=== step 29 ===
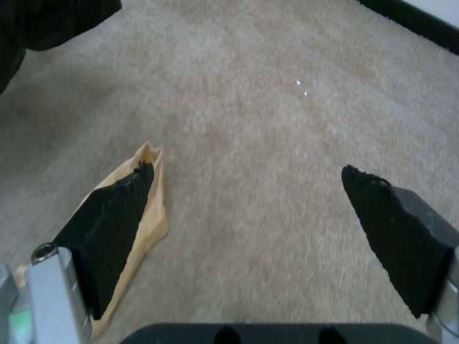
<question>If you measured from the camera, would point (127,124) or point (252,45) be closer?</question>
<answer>Point (127,124).</answer>
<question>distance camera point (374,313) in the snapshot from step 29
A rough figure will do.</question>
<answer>Around 27 centimeters.</answer>
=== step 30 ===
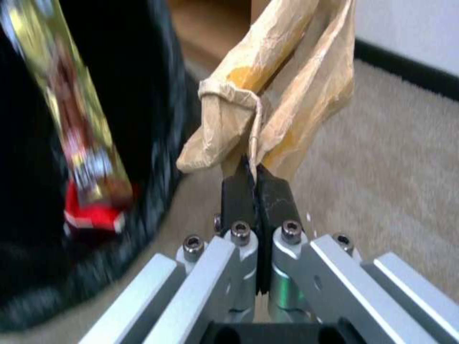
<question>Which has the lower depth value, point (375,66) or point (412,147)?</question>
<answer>Point (412,147).</answer>
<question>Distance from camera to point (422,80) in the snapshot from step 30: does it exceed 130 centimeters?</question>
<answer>No.</answer>
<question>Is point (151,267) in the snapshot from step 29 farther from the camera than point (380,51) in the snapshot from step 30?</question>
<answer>No.</answer>
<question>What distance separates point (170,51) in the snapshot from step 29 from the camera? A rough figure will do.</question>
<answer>Around 46 centimeters.</answer>
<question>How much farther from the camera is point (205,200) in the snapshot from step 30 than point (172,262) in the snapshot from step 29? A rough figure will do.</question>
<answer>24 centimeters.</answer>
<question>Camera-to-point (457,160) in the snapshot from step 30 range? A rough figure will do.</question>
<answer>Around 53 centimeters.</answer>
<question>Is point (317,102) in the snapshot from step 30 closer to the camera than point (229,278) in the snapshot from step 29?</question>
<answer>Yes.</answer>
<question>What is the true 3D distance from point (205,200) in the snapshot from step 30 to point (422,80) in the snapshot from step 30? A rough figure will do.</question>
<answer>Around 65 centimeters.</answer>
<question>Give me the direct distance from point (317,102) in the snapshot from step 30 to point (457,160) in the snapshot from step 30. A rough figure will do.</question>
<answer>Around 60 centimeters.</answer>
